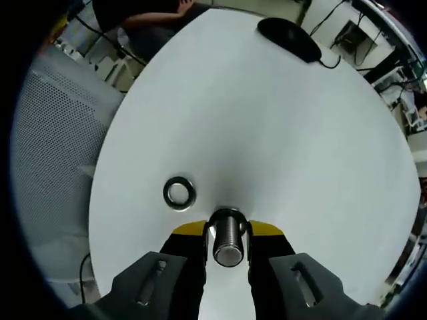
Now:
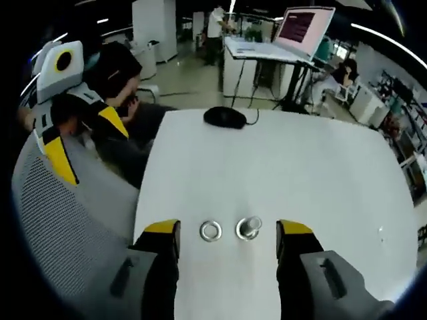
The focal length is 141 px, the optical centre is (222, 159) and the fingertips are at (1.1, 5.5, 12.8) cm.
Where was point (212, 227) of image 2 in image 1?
[184, 190]
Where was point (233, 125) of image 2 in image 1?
[300, 54]
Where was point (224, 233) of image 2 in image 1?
[196, 204]
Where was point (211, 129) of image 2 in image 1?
[265, 43]
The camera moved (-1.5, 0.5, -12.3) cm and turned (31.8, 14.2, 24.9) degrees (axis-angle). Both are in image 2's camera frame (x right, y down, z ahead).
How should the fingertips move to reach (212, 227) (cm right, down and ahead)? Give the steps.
In image 1: (184, 190)
Lens distortion: small
With the camera's turn undone = (184, 190) rotated by (-31.8, -14.2, -24.9) degrees = (167, 340)
Parallax in y = 340 - 227 = 113 px
Pixels from centre = 340 - 159 = 181 px
Depth = (focal length · move down - pixels from centre · move ahead) / parallax = (141 · 0.5 - 181 · (-12.3)) / 113 = (70.5 - (-2226.3)) / 113 = 2296.8 / 113 = 20.3 cm
Right of the camera ≈ -1.7 cm
Down from the camera ≈ 10.7 cm
From the fingertips = (right, down, depth) - fingertips = (-1.7, 10.7, 20.3) - (1.1, 5.5, 12.8) = (-2.8, 5.2, 7.5) cm
Would the fingertips close on that exact spot? no
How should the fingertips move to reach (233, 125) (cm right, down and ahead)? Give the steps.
In image 1: (300, 54)
Lens distortion: too large to triangulate
Depth ≈ 34.7 cm
Right of the camera = (x - centre x) · depth / focal length = (233 - 222) · 34.7 / 141 = 2.7 cm
Down from the camera = (y - centre y) · depth / focal length = (125 - 159) · 34.7 / 141 = -8.4 cm
From the fingertips = (right, down, depth) - fingertips = (2.7, -8.4, 34.7) - (1.1, 5.5, 12.8) = (1.6, -13.9, 21.9) cm
Would the fingertips close on that exact spot? no
